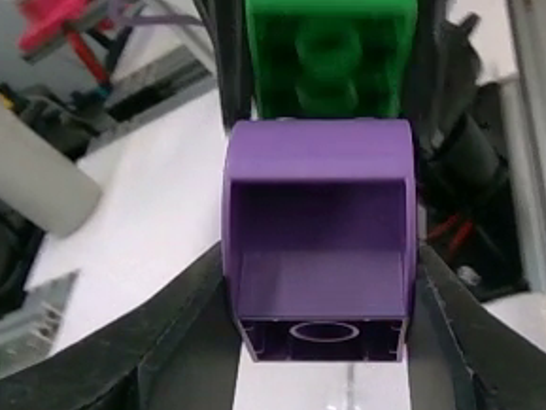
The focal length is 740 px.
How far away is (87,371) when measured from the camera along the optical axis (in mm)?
86

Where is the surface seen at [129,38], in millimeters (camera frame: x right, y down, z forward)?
(-230, -270, 1217)

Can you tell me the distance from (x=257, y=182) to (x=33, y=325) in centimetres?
69.1

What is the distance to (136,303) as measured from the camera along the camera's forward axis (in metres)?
0.717

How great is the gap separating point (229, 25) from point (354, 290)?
5.9 centimetres

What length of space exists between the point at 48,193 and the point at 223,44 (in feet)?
2.423

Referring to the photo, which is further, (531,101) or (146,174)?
(146,174)

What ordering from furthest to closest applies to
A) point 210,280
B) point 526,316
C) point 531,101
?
point 531,101 → point 526,316 → point 210,280

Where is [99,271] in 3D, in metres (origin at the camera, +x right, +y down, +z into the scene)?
(-0.178, 0.068, 0.799)

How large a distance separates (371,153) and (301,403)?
0.425m

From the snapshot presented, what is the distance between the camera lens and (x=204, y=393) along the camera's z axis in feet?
0.370

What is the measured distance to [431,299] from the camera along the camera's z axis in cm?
10.9

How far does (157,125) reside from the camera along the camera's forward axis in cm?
92.5

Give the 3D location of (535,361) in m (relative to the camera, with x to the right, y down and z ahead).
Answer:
(0.031, 0.018, 0.085)

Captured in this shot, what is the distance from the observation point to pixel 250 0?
0.135m

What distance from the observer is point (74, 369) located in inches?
3.43

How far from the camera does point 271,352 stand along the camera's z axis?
145 millimetres

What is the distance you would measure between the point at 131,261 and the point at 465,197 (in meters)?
0.388

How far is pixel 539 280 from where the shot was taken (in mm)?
448

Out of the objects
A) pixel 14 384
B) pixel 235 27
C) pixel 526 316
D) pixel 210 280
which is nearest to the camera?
pixel 14 384

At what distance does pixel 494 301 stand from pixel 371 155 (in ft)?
1.198

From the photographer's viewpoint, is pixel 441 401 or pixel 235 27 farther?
pixel 235 27

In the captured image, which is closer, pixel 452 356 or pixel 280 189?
pixel 452 356
